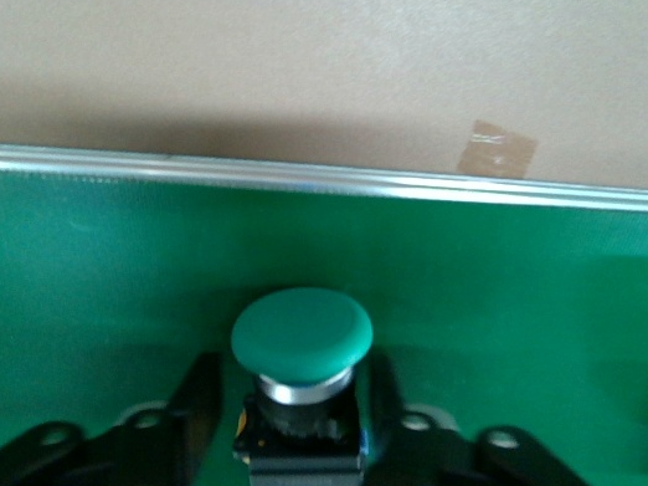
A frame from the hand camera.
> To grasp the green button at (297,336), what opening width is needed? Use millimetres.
39 mm
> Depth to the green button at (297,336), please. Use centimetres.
13.3 cm
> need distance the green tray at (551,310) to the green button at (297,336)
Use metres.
0.084 m
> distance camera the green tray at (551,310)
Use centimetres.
15.5 cm
